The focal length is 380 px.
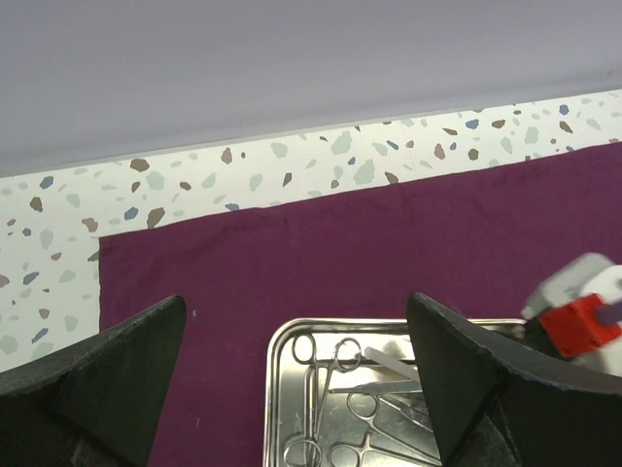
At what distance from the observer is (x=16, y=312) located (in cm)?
34.9

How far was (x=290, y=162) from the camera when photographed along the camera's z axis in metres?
0.42

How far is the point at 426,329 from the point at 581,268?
0.09m

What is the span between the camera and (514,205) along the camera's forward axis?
40.8cm

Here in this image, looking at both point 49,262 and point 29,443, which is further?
point 49,262

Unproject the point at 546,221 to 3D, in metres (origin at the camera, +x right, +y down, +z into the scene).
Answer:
(0.246, -0.016, 0.403)

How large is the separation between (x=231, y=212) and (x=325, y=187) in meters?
0.10

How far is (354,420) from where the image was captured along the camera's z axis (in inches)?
12.93

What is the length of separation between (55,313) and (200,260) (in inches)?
5.55

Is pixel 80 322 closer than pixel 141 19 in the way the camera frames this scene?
No

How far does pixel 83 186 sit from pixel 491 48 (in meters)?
0.46

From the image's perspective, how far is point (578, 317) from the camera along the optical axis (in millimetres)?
147

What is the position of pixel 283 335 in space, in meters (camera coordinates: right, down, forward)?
(-0.031, 0.091, 0.350)

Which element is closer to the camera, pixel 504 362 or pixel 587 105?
pixel 504 362

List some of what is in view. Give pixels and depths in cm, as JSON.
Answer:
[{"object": "tray", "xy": [282, 335], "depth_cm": 35.0}]

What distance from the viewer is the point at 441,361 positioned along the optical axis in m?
0.11

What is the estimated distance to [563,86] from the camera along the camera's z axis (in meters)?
0.47

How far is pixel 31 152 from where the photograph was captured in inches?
15.79
